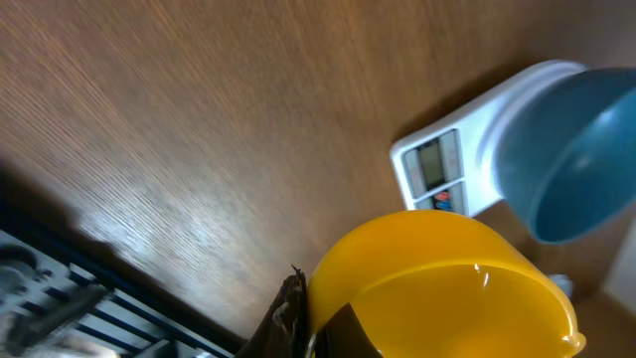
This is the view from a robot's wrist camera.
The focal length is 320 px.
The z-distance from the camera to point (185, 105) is 21.9 centimetres.
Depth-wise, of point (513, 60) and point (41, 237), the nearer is point (41, 237).
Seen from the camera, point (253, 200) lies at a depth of 28.5 centimetres.
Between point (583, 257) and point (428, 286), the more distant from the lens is point (583, 257).
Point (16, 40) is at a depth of 17.0 centimetres.
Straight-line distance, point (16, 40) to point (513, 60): 37.2 centimetres.
